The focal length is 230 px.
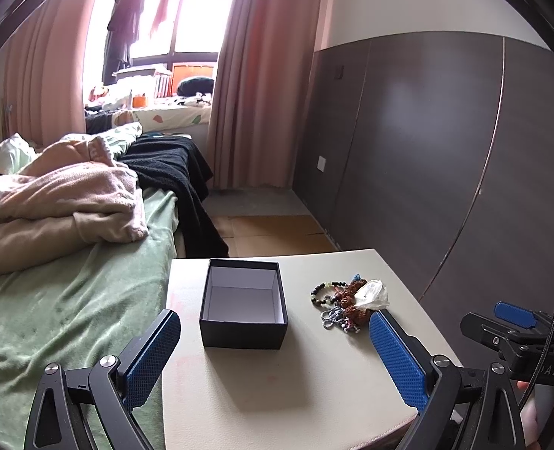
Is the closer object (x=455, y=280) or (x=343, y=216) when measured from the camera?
(x=455, y=280)

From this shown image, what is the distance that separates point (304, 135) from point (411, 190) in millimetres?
1032

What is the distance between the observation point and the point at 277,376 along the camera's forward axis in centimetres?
23.6

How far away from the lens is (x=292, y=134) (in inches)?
62.47

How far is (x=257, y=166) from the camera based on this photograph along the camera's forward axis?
1.669m

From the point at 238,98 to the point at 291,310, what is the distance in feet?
4.659

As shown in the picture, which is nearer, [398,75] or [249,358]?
[249,358]

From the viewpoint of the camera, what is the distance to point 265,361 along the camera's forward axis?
9.98 inches

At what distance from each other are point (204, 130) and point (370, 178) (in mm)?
1133

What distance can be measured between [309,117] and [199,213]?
1.120 meters

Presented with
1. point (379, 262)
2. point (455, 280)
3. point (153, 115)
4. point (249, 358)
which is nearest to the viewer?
point (249, 358)

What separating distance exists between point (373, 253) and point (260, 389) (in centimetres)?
37.9

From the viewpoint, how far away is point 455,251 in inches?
22.44

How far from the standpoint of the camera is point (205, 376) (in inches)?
8.68

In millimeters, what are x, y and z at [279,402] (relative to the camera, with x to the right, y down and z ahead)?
(4, 196, 206)

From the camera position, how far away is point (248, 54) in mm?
1201

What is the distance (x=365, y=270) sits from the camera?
43.6 cm

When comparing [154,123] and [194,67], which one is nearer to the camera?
[154,123]

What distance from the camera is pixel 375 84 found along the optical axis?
87.7cm

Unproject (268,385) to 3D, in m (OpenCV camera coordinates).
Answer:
(-0.010, 0.184, 0.224)

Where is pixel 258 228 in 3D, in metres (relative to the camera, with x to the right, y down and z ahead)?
(-0.108, 0.018, 1.346)

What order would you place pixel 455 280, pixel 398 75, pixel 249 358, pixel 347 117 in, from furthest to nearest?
pixel 347 117 > pixel 398 75 > pixel 455 280 > pixel 249 358

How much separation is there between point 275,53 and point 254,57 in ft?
0.473
